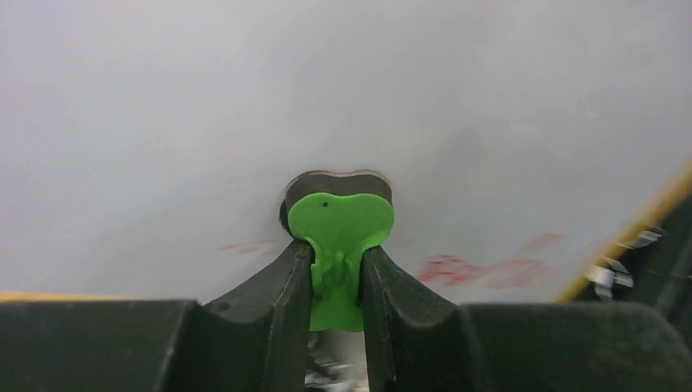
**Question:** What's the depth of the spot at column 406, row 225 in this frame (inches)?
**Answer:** 5.7

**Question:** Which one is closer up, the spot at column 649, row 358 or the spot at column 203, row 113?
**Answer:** spot at column 649, row 358

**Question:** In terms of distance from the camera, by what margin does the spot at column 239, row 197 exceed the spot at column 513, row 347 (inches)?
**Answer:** 3.9

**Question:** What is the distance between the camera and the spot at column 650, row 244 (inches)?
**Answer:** 9.8

